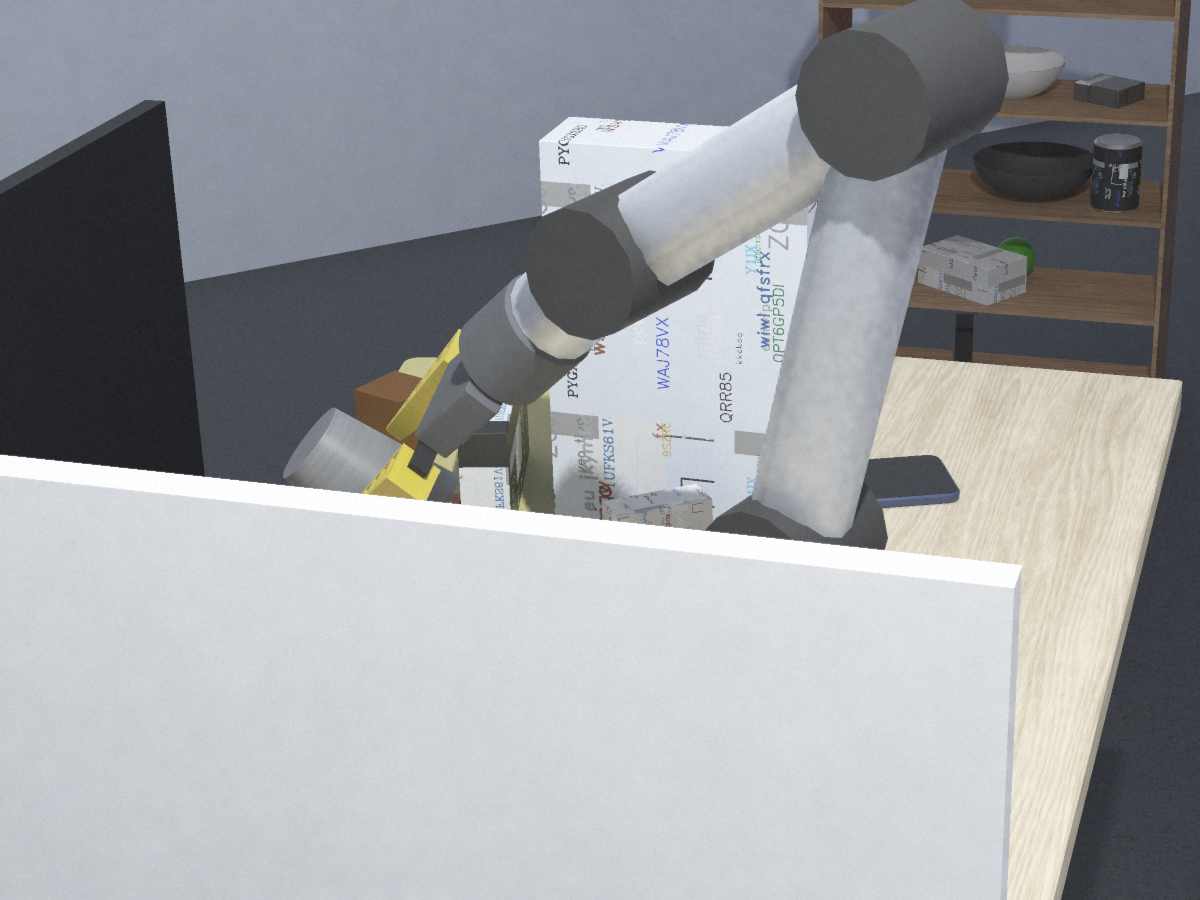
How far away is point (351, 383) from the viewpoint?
4.040 metres

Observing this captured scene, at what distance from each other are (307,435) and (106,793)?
1.609ft

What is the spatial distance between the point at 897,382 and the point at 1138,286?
197.9 centimetres

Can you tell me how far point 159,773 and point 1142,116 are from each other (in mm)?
2817

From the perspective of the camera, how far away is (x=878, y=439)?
189.6cm

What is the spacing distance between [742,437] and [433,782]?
24.39 inches

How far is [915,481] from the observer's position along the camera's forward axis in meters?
1.800

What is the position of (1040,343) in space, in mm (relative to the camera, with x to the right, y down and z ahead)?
(760, -184, 4112)

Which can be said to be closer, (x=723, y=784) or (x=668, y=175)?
(x=723, y=784)

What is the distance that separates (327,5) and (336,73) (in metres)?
0.132

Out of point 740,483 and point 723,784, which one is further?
point 740,483

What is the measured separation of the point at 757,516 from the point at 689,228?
0.533 ft

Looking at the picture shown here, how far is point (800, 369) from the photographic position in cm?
127.5

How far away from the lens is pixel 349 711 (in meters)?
1.040

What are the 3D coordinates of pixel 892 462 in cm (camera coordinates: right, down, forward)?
(22.5, 1.0, 183.3)

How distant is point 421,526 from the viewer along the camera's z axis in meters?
0.991

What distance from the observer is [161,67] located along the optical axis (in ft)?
14.358

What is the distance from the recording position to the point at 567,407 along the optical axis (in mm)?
1652

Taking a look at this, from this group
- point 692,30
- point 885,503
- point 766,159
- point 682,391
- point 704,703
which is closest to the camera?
point 704,703

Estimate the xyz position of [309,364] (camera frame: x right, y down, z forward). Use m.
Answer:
(-0.503, -0.148, 4.127)

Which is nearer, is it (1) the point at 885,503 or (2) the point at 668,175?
(2) the point at 668,175

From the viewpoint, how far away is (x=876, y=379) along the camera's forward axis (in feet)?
4.179

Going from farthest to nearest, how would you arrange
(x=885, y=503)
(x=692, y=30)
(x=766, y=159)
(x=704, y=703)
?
(x=692, y=30), (x=885, y=503), (x=766, y=159), (x=704, y=703)
